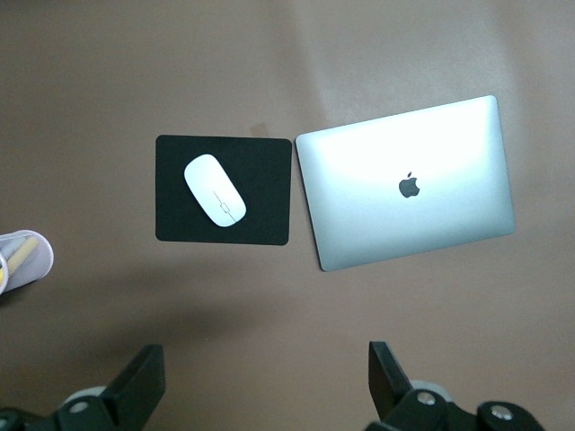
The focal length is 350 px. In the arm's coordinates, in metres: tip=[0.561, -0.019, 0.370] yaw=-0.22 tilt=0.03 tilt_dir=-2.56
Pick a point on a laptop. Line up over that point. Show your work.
Laptop: pixel (410, 183)
Spot straight below the gripper: (289, 233)
Gap right in the picture ≈ 0.184 m
Gap up in the picture ≈ 0.073 m
Picture right, in the arm's axes = (cos(yaw), sin(yaw)) = (cos(-0.22), sin(-0.22)) = (0.976, -0.218)
Picture up, in the arm's axes = (-sin(yaw), cos(yaw)) = (0.218, 0.976)
Move = gap right × picture right + gap up × picture up = 0.184 × (0.976, -0.218) + 0.073 × (0.218, 0.976) = (0.195, 0.031) m
New position = tip + move = (0.561, -0.019) + (0.195, 0.031) = (0.756, 0.012) m
Distance to move = √(0.195² + 0.031²) = 0.197 m
Lined up before the move (within 0.02 m)? 0.197 ≥ 0.02, so no
